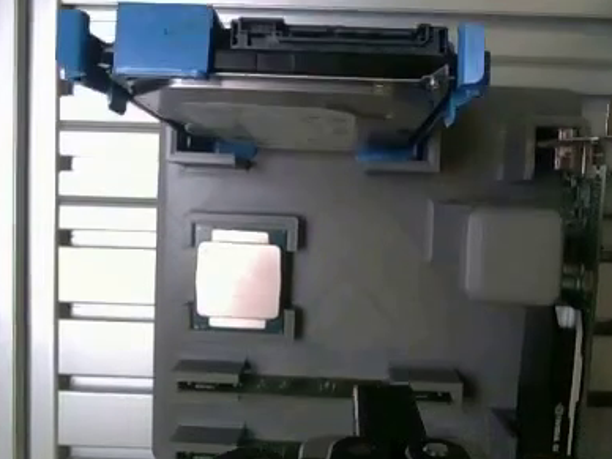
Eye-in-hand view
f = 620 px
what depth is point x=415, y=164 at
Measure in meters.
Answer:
0.280 metres
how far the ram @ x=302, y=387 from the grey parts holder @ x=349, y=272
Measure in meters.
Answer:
0.066 metres
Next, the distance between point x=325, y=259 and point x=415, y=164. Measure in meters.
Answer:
0.073 metres
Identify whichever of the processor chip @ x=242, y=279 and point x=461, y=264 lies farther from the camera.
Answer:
The processor chip @ x=242, y=279
